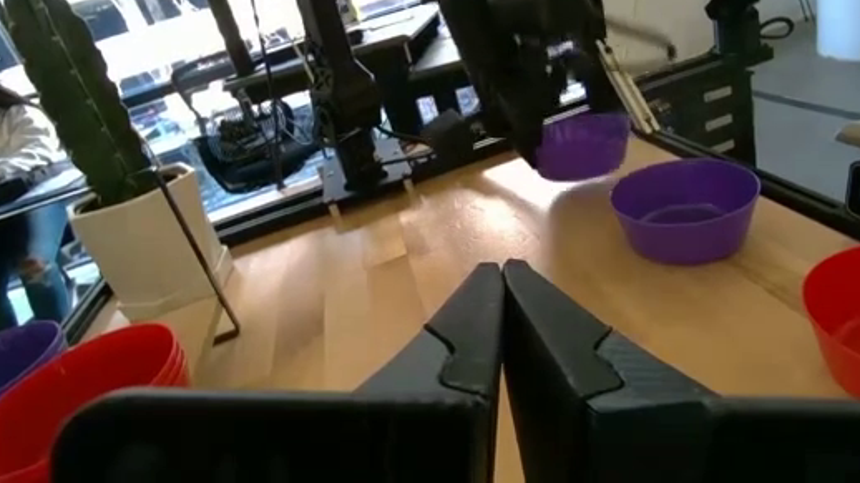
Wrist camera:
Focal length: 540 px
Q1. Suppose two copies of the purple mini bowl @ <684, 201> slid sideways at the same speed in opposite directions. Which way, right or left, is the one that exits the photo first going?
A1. Right.

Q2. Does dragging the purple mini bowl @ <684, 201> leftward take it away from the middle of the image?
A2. No.

